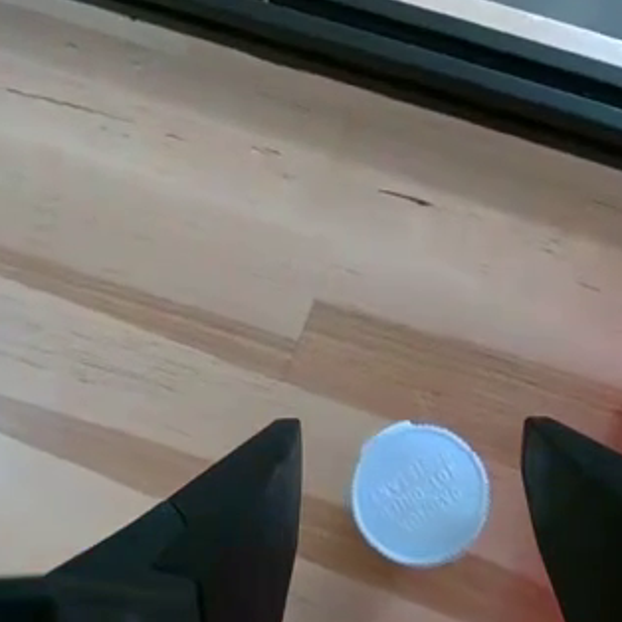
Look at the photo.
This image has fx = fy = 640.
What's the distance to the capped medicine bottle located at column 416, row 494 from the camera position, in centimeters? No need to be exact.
12 centimeters
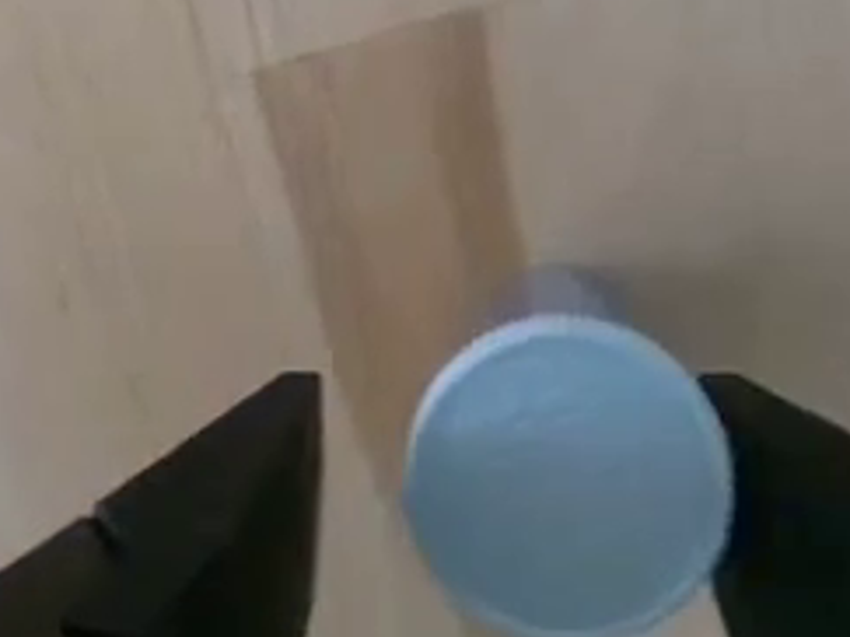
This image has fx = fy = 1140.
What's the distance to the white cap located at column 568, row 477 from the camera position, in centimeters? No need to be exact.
9 centimeters
